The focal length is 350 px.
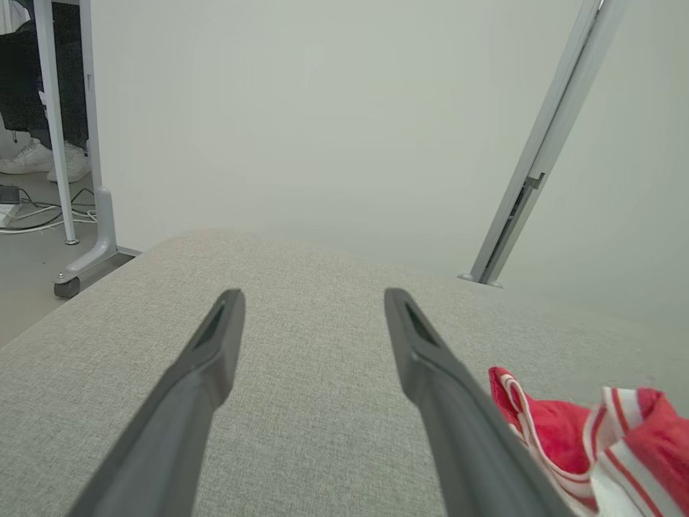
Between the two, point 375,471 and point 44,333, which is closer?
point 375,471

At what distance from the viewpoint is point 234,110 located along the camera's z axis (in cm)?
75.8

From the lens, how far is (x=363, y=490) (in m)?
0.201

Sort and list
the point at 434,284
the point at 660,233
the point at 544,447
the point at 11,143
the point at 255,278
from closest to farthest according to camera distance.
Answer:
the point at 544,447
the point at 255,278
the point at 434,284
the point at 660,233
the point at 11,143

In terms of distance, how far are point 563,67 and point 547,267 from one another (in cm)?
41.3

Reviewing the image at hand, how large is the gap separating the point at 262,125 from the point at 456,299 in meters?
0.567

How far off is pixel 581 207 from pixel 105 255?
3.857 ft

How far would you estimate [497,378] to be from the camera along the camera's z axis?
0.272 m

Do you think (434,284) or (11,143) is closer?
(434,284)

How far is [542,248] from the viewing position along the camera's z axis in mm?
817

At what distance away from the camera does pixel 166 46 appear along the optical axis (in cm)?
71.4

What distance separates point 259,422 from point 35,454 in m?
0.130

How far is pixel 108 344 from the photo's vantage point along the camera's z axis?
26.4 centimetres

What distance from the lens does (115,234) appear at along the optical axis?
91.9 cm

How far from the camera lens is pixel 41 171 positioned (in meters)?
1.614

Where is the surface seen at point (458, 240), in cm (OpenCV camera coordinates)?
(26.2, -4.0, 83.2)

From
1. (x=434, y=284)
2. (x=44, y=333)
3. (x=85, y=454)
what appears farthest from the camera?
(x=434, y=284)

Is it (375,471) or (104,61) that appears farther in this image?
(104,61)

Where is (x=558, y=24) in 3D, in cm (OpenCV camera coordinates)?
(38.6, -42.5, 65.7)

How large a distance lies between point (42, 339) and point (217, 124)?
632mm

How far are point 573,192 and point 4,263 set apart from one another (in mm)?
1447

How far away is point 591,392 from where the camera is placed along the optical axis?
31.8 centimetres

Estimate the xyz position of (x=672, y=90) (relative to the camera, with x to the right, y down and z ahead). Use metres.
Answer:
(0.616, -0.315, 0.674)
